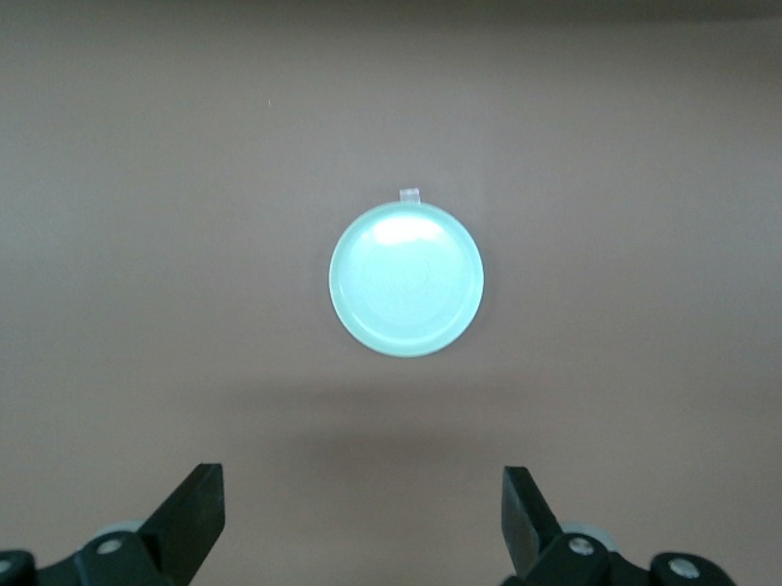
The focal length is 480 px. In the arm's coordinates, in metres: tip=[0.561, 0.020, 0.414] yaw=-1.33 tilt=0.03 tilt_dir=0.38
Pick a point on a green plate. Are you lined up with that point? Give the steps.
Green plate: pixel (406, 274)
Where the gripper would land: (388, 328)
Error right in the image ≈ 0.023 m
Error up in the image ≈ 0.066 m
Image right, in the arm's axes = (cos(yaw), sin(yaw)) = (cos(-1.33), sin(-1.33)) = (0.238, -0.971)
Image up, in the arm's axes = (-sin(yaw), cos(yaw)) = (0.971, 0.238)
Move = error right * image right + error up * image up = 0.023 * (0.238, -0.971) + 0.066 * (0.971, 0.238) = (0.070, -0.007) m
New position = tip + move = (0.561, 0.020) + (0.070, -0.007) = (0.631, 0.013) m
Length of the move = sqrt(0.070^2 + (-0.007)^2) = 0.070 m
Lined up (within 0.02 m)? 0.070 >= 0.02, so no
